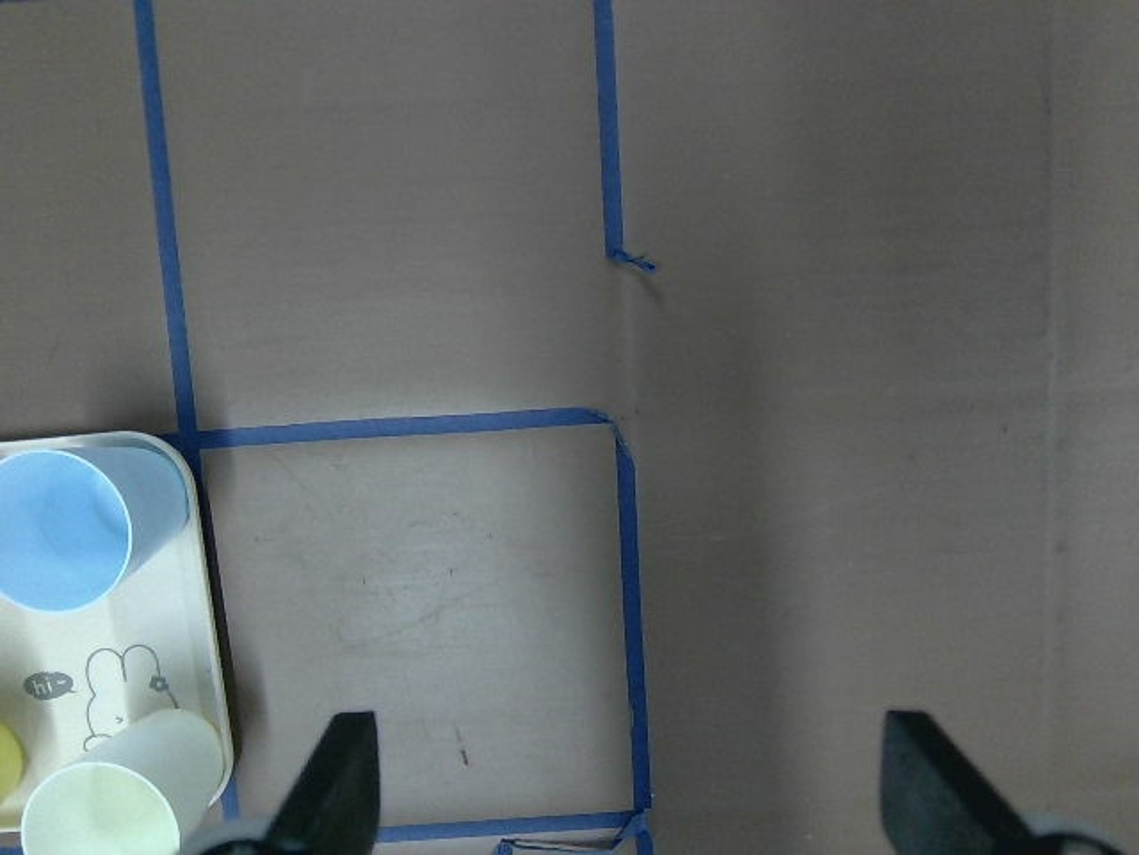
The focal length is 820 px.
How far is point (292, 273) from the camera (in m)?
0.441
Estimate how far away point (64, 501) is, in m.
0.440
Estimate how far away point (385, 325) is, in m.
0.445
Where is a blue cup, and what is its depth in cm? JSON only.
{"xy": [89, 515], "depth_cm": 45.1}
